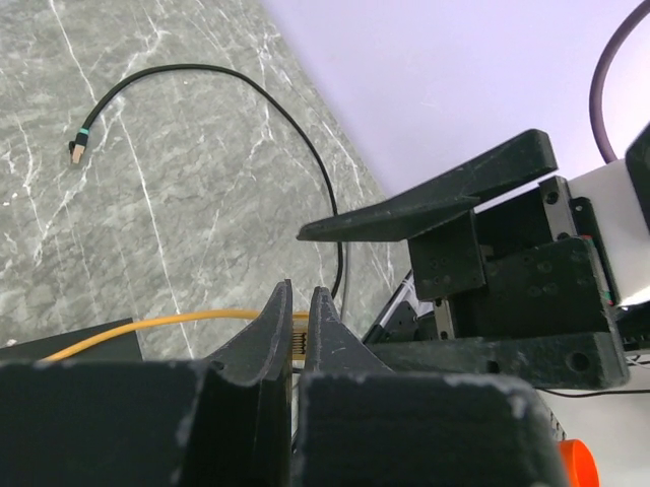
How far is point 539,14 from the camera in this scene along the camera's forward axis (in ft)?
1.786

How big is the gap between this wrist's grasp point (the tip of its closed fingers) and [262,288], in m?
0.357

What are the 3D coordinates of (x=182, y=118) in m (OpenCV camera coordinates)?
(-0.180, -0.163, 0.505)

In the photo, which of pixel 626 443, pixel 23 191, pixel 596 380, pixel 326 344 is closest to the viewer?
pixel 326 344

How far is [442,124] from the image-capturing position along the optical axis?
2.250 feet

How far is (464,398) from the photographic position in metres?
0.032

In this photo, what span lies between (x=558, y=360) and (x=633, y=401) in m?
0.934

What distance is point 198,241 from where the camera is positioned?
1.509 ft

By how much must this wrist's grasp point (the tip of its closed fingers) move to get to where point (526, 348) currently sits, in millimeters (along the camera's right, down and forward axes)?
(88, 24, 10)

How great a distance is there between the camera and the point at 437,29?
0.618m

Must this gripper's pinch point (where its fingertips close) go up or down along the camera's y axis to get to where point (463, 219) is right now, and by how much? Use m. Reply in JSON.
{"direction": "up", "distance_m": 0.032}

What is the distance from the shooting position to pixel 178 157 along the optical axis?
18.93 inches

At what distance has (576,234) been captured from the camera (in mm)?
171

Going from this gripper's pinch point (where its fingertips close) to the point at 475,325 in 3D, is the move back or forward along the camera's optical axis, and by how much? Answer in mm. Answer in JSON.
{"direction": "forward", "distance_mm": 51}

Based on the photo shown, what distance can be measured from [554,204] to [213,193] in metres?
0.402

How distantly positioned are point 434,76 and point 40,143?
56.4 cm

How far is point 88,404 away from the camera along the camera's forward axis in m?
0.032

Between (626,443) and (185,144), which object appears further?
(626,443)

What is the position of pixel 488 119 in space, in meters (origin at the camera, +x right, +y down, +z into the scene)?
(0.268, -0.207, 0.644)

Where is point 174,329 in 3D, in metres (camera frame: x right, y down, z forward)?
(-0.154, 0.086, 0.407)

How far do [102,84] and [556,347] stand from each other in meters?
0.501

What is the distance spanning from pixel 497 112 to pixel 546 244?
1.760 ft

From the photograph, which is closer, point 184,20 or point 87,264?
point 87,264

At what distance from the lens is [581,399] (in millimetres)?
888

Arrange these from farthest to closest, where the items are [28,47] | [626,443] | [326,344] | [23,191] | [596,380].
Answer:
1. [626,443]
2. [28,47]
3. [23,191]
4. [596,380]
5. [326,344]

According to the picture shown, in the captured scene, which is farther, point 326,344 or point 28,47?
point 28,47

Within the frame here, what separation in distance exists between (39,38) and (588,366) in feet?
1.801
